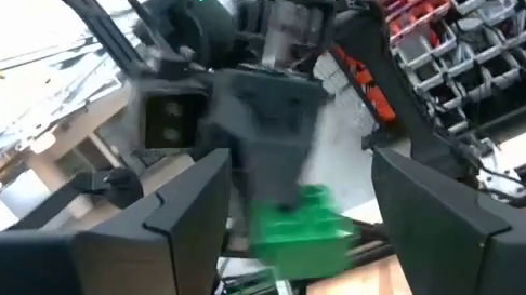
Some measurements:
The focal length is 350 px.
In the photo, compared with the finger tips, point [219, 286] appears lower.
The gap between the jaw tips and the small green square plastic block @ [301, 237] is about 0.051 metres.
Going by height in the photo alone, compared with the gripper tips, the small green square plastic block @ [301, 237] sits lower.
